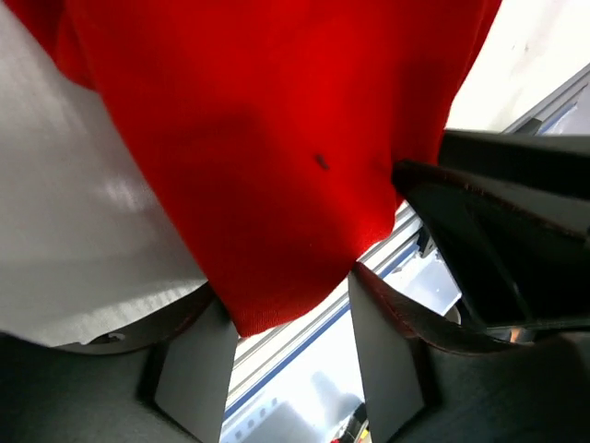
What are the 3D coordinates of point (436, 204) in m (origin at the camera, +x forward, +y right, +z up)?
(0.154, 0.064, 0.008)

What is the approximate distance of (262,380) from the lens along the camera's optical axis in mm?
236

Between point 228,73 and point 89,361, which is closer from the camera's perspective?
point 89,361

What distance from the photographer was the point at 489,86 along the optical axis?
0.241 m

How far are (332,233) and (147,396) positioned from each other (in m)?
0.090

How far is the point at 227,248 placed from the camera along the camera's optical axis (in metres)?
0.117

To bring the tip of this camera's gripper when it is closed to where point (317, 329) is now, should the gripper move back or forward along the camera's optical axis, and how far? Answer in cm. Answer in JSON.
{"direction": "forward", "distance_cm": 10.5}

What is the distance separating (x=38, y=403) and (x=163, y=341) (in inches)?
1.26

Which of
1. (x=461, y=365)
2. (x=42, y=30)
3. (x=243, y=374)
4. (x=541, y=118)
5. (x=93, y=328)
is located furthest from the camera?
(x=541, y=118)

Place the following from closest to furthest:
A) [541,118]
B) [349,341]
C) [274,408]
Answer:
[274,408] → [349,341] → [541,118]

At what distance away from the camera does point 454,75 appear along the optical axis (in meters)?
0.147

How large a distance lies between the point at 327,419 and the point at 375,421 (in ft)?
1.474

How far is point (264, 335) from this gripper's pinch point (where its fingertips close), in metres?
0.069

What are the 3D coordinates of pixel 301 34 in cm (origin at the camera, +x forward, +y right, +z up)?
(10.5, 0.5, 5.4)

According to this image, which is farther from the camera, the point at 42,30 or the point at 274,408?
the point at 274,408

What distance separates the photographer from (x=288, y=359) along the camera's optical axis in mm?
247

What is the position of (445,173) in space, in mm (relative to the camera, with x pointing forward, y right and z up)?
(149, 65, 21)

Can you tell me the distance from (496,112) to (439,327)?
26.3 cm

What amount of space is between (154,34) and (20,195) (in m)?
0.045

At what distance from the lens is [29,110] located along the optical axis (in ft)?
0.241

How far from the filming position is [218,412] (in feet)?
0.363

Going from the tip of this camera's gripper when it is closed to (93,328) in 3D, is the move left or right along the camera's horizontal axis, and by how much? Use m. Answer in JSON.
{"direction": "left", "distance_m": 0.058}

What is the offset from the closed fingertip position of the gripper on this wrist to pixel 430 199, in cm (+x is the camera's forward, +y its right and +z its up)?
(0.6, 6.3, 2.7)

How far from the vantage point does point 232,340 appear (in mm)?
130

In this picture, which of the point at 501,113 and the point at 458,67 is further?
the point at 501,113

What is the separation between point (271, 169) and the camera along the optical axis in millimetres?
112
